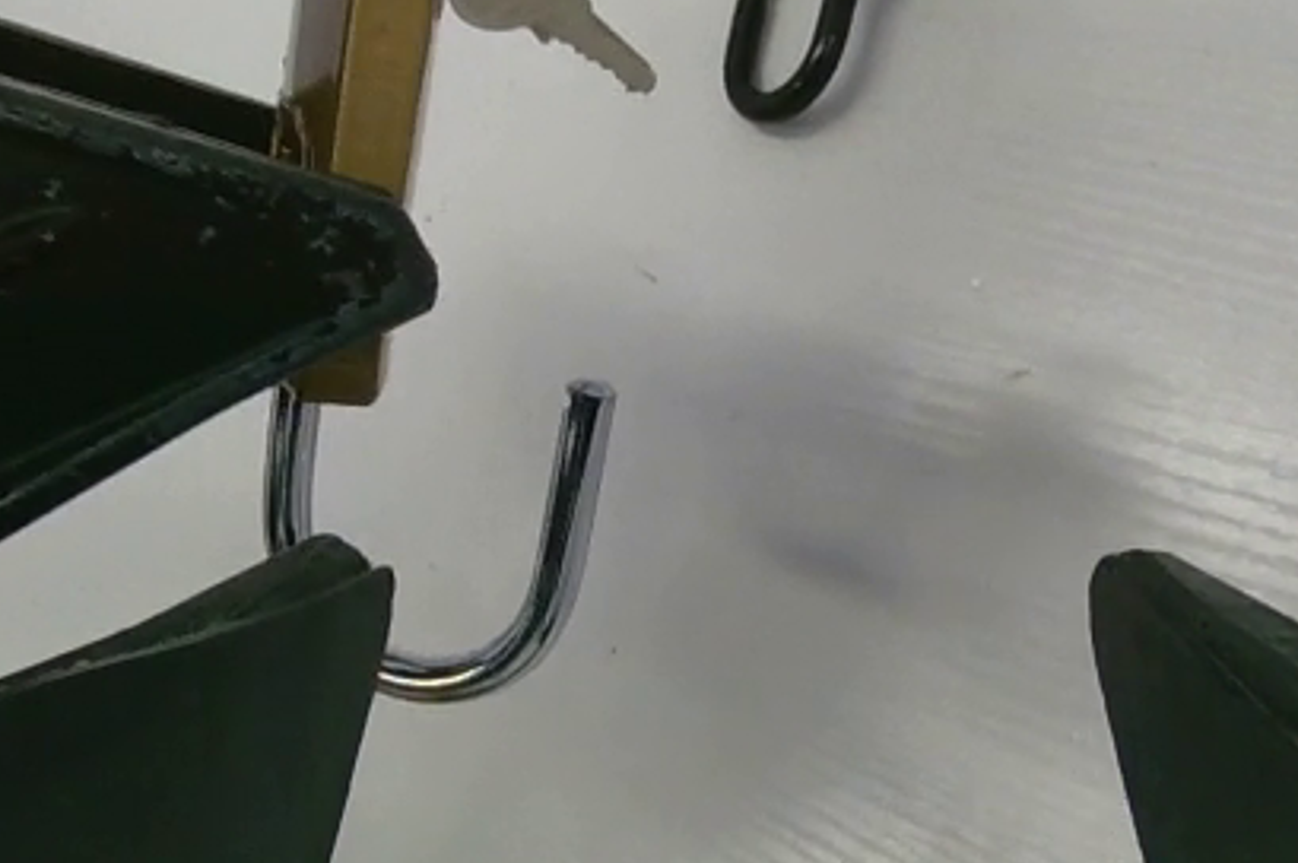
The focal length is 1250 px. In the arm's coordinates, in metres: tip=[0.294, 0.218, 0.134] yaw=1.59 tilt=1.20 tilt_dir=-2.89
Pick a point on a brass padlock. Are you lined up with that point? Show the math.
Brass padlock: at (357, 77)
Spot straight below the gripper: (1055, 651)
Gap right in the picture ≈ -0.023 m
Gap up in the picture ≈ 0.050 m
Picture right, in the arm's axes = (cos(yaw), sin(yaw)) = (cos(1.59), sin(1.59)) = (-0.019, 1.000)
Picture up, in the arm's axes = (-sin(yaw), cos(yaw)) = (-1.000, -0.019)
Move = gap right * picture right + gap up * picture up = -0.023 * (-0.019, 1.000) + 0.050 * (-1.000, -0.019) = (-0.050, -0.024) m
New position = tip + move = (0.294, 0.218) + (-0.050, -0.024) = (0.244, 0.194) m
Distance to move = sqrt((-0.050)^2 + (-0.024)^2) = 0.055 m
Lined up (within 0.02 m)? 0.055 >= 0.02, so no
